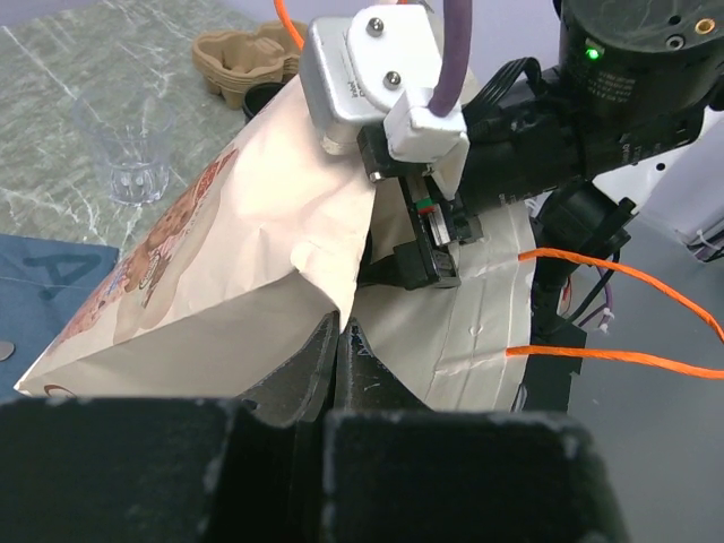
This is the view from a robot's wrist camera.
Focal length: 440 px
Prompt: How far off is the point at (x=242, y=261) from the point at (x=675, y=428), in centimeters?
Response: 52.5 centimeters.

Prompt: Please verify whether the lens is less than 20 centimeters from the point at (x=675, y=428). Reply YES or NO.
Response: NO.

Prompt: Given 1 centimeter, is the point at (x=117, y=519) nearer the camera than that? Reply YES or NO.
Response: NO.

